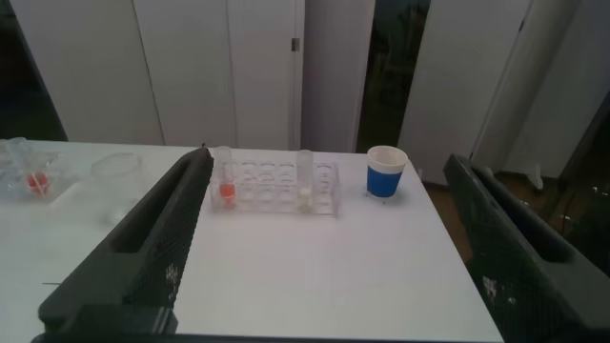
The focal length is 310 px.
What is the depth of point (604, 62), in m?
1.494
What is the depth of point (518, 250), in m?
0.081
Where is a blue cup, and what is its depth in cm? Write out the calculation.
Pixel: (388, 158)
Edge pixels: (387, 146), (387, 197)
Apparent size = 197 − 146 = 51 px
Real size ≈ 10.3 cm
Distance from the camera = focal length × real size ÷ apparent size = 310 × 10.3 ÷ 51 = 62.6 cm
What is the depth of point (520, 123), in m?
1.751
